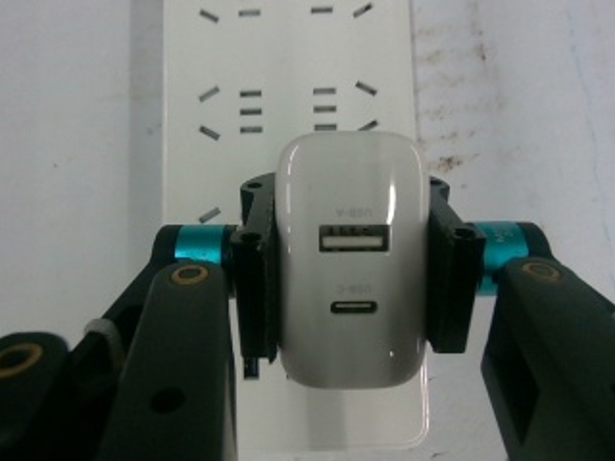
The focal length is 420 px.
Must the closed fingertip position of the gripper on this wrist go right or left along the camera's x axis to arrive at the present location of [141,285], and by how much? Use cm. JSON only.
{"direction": "left", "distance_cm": 4.1}

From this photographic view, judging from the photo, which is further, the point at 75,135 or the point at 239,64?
the point at 75,135

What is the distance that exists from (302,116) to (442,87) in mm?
68

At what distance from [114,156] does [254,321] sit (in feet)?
0.392

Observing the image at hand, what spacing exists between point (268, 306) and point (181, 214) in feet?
0.217

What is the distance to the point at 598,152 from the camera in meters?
0.169

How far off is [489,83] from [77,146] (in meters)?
0.172

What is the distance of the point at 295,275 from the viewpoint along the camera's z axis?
92mm

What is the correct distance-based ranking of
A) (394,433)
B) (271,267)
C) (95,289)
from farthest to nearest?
(95,289) > (394,433) > (271,267)

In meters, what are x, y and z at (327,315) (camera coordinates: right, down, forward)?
(0.004, 0.019, 0.092)

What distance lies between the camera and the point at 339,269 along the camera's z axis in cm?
9.1

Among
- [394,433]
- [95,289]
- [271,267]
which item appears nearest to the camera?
[271,267]

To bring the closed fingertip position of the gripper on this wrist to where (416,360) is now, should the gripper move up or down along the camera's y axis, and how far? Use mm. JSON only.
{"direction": "down", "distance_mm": 23}

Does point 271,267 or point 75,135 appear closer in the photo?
point 271,267

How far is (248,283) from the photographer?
84 mm

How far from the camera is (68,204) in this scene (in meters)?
0.171

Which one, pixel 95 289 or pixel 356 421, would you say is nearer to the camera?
pixel 356 421

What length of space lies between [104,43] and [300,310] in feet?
0.503

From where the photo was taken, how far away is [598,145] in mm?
169

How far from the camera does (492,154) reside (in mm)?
169

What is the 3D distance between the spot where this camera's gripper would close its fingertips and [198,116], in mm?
71

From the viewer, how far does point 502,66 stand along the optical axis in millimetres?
172

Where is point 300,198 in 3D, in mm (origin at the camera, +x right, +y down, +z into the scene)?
(-1, -7, 92)

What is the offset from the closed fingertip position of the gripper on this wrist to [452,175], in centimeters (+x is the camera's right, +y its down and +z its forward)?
(5.0, -2.9, 5.7)

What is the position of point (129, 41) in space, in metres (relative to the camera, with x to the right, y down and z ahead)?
(-0.075, -0.080, 0.176)

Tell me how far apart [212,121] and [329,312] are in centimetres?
8.3

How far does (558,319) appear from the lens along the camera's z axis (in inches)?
2.49
